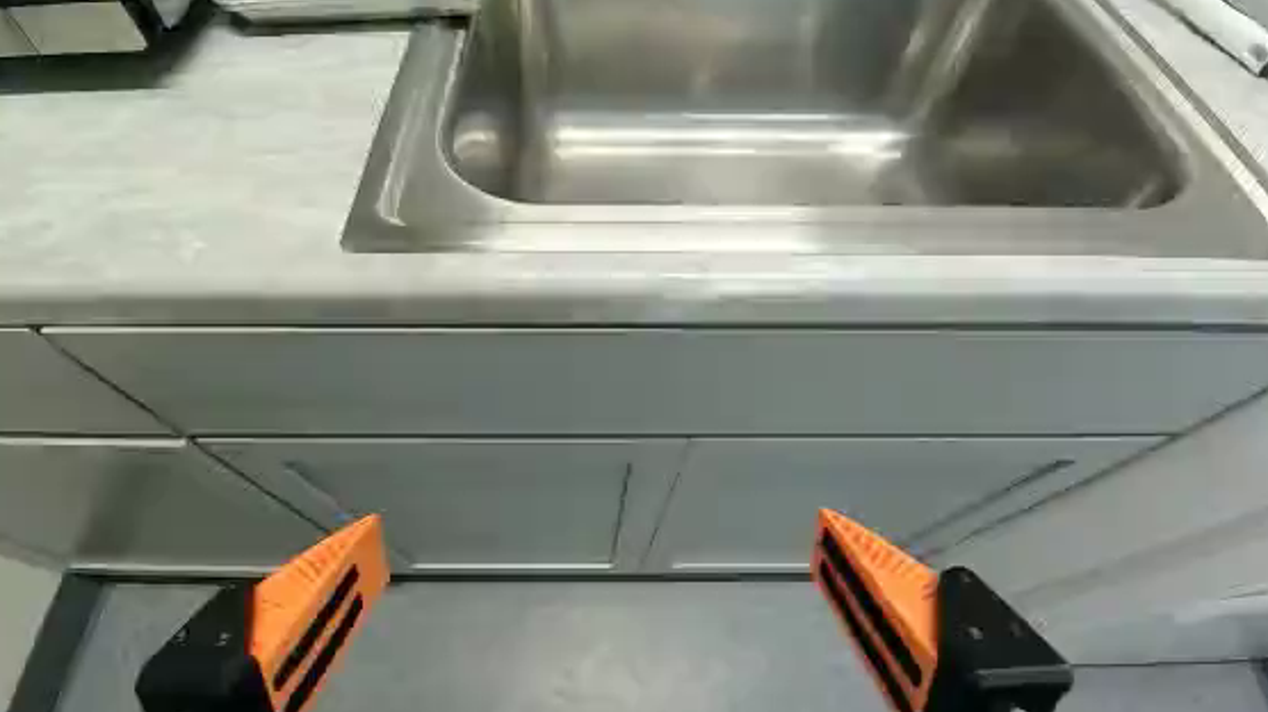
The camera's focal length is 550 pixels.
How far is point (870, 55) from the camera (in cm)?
63.6
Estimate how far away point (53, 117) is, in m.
0.39
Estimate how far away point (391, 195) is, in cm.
35.2
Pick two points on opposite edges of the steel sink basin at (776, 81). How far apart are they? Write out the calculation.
Real size ≈ 61.2 cm
Edges: (398, 80), (1171, 84)
Size in pixels = √((1171 − 398)² + (84 − 80)²) = 773 px
